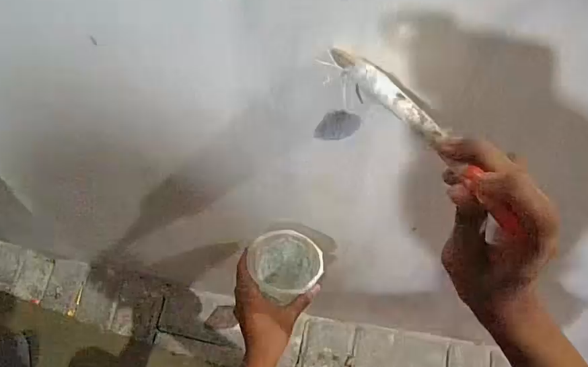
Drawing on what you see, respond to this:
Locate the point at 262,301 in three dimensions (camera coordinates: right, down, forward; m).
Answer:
(-0.037, 0.136, 0.464)

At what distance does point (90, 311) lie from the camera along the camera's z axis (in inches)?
33.62

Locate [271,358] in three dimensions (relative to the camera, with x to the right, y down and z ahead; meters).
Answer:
(-0.026, 0.197, 0.435)

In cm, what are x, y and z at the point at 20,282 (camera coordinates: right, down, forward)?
(-71.1, 22.6, 87.7)

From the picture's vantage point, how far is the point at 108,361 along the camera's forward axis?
0.79m

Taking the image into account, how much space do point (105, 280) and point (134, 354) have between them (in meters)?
0.21

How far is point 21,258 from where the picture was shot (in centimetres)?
92.8

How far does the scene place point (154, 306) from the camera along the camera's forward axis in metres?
0.87

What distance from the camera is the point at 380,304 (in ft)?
2.83

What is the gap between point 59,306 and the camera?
0.85 m

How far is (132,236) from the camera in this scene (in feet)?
2.47

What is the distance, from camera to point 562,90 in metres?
0.29

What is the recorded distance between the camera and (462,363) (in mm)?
800
